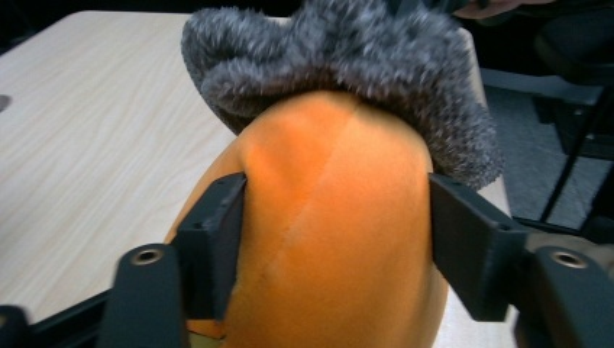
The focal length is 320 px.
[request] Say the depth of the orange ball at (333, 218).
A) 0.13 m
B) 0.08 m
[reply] B
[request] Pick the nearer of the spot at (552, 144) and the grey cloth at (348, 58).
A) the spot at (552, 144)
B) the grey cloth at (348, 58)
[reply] B
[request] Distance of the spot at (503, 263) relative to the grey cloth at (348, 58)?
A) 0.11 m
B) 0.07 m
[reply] B
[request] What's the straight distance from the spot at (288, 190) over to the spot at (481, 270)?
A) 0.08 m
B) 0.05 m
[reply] B
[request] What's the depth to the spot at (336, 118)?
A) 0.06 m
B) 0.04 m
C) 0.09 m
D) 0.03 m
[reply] C
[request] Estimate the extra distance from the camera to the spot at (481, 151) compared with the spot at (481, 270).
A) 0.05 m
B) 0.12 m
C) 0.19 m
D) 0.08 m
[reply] A
